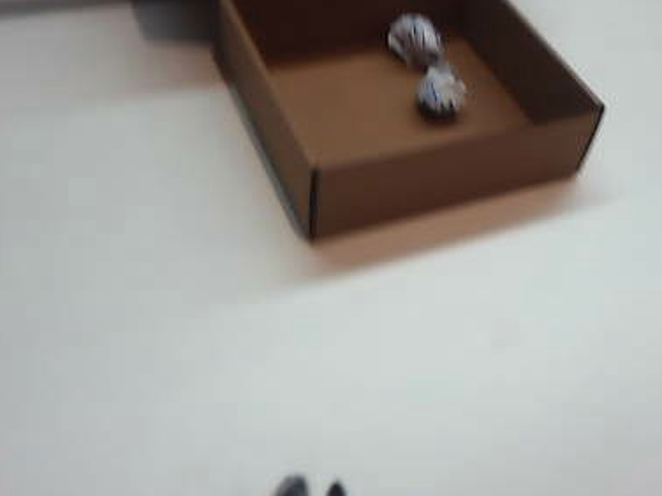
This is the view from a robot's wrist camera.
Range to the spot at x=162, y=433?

Somewhere near 40.9 cm.

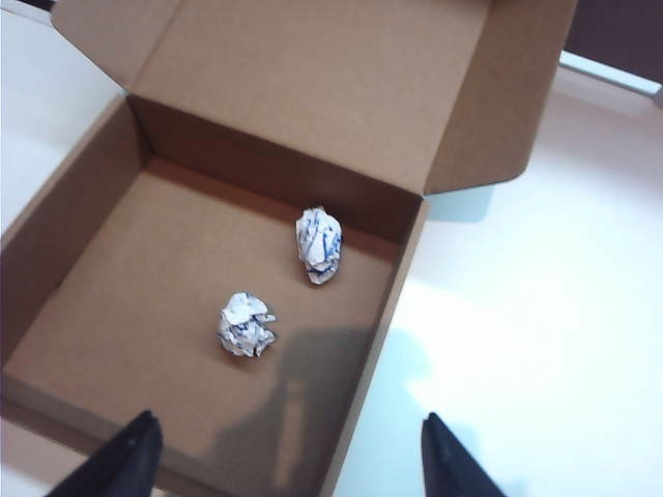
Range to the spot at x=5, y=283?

Somewhere near 25.5 cm.

